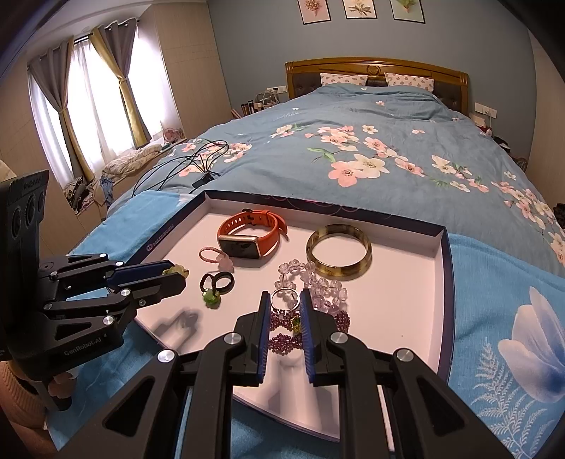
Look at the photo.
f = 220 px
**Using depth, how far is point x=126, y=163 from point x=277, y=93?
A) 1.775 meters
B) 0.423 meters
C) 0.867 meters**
A) 1.775 meters

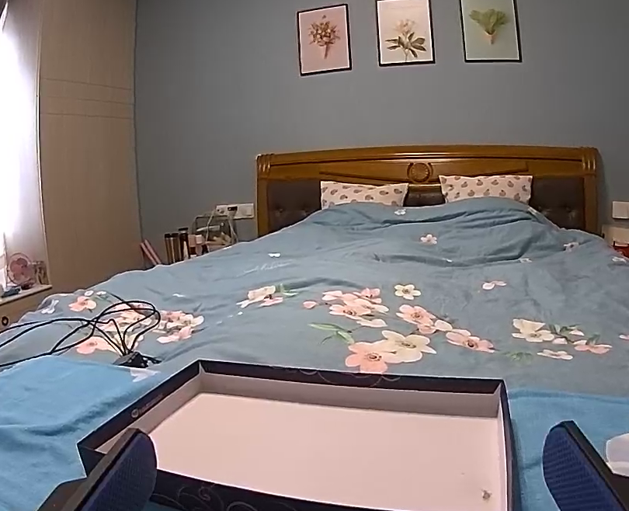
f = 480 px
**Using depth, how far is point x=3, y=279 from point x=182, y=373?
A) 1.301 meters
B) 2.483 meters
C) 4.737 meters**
B) 2.483 meters

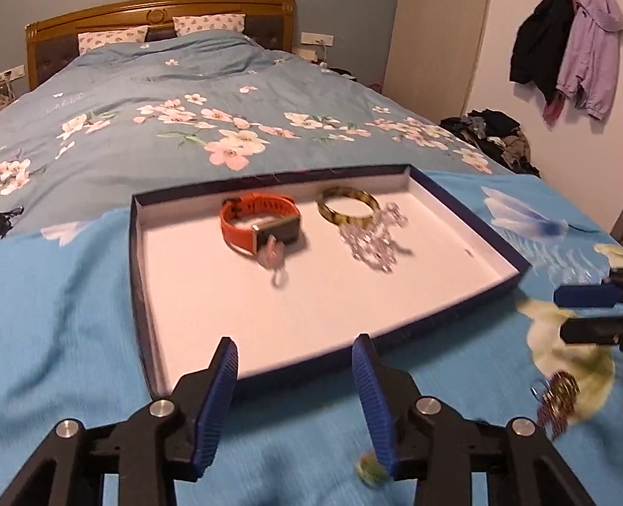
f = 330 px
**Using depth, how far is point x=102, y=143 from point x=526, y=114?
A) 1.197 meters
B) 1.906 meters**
B) 1.906 meters

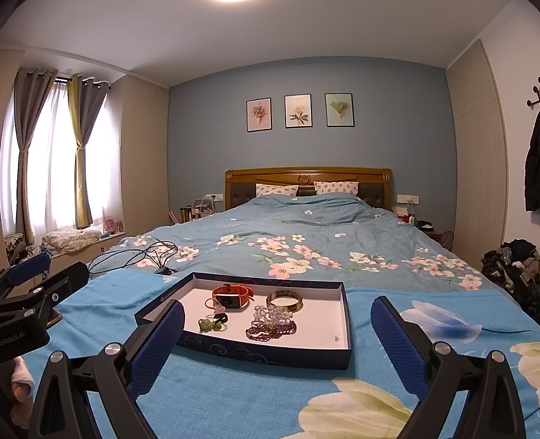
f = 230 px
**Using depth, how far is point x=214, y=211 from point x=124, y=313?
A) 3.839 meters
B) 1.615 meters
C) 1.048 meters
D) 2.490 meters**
D) 2.490 meters

